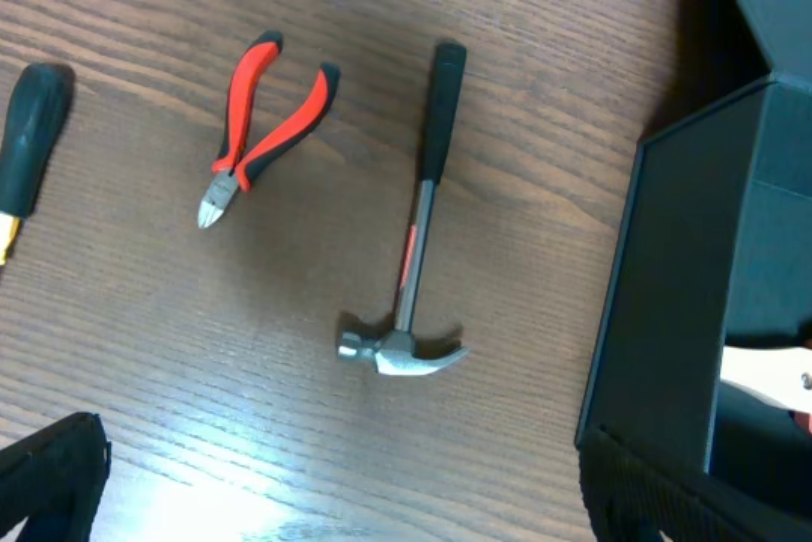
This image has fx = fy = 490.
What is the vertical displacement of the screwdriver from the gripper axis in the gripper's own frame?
Up: 1.7 in
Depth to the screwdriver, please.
9.2 in
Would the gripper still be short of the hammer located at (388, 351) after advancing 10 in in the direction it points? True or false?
False
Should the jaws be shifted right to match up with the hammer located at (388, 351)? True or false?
True
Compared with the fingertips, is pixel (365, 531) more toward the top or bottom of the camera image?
Bottom
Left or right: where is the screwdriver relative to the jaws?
Left
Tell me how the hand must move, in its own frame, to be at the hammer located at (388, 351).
Right: 0.9 in, down: 2.8 in, forward: 5.2 in
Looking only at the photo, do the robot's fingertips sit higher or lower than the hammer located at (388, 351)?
Lower
